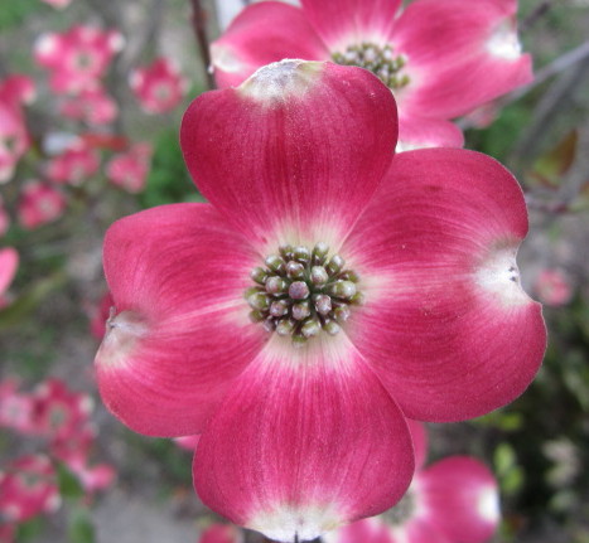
Quick one: depth of the pink dogwood flower at (77, 57)?
about 740 millimeters

Quick one: depth of the spot at pixel (231, 442)?
about 299 millimeters

Quick one: depth of the spot at pixel (233, 236)?
about 316 millimeters

Quick one: depth of the spot at pixel (478, 0)?
about 337 millimeters

Quick one: depth of the spot at pixel (104, 174)?
about 774 millimeters

Distance, the spot at pixel (233, 236) to the pink dogwood flower at (77, 57)?
about 488 millimeters

How far off is the spot at pixel (104, 174) from the spot at pixel (478, 0)?
about 502 millimeters

